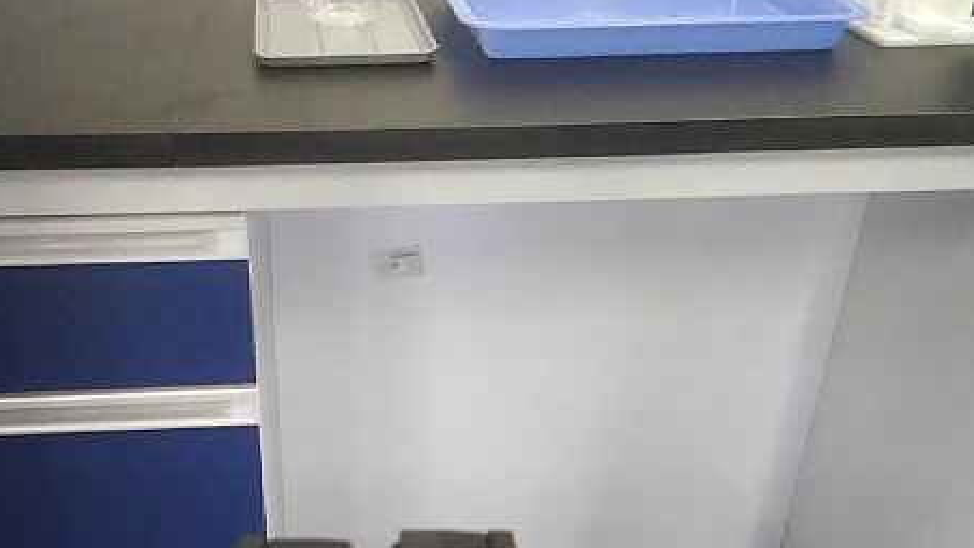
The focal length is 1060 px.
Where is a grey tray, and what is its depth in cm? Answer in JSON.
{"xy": [289, 39], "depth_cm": 86.2}
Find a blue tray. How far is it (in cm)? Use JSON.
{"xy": [600, 5], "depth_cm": 101.3}
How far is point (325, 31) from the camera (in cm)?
89.4
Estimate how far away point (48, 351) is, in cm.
78.8
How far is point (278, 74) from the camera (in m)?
0.803
